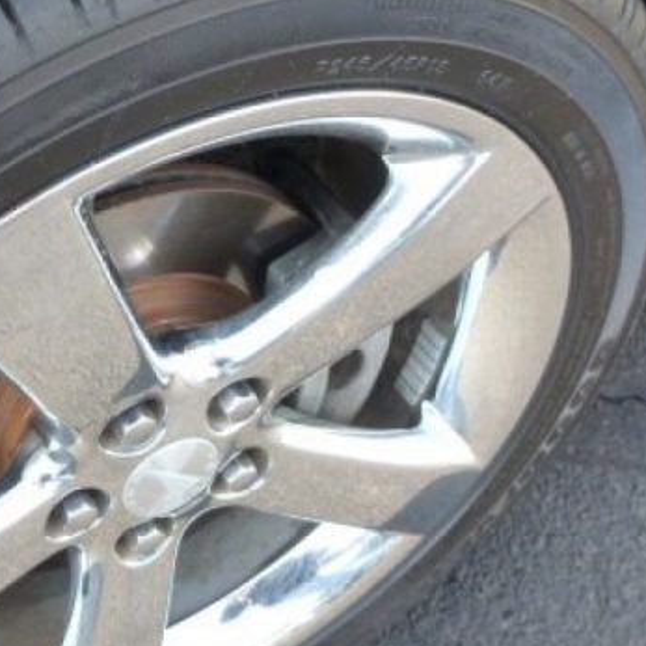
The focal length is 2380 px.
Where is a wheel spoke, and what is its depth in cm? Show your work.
Pixel: (376, 265)
Opposite edges: (201, 376), (533, 161)
Apparent span = sqrt((533 - 201)**2 + (376 - 161)**2) = 396 px
True span ~ 20.7 cm
Depth = focal length * true span / apparent span = 2380 * 20.7 / 396 = 124.4 cm
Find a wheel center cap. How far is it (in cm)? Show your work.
Pixel: (170, 477)
Opposite edges: (125, 507), (216, 447)
Apparent span = sqrt((216 - 125)**2 + (507 - 447)**2) = 109 px
True span ~ 5.8 cm
Depth = focal length * true span / apparent span = 2380 * 5.8 / 109 = 126.6 cm
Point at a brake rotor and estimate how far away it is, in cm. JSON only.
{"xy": [166, 285], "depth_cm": 132.0}
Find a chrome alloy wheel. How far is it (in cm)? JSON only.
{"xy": [159, 449], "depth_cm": 124.9}
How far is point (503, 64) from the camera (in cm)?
118.7
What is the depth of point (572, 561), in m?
1.58
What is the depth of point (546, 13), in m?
1.19
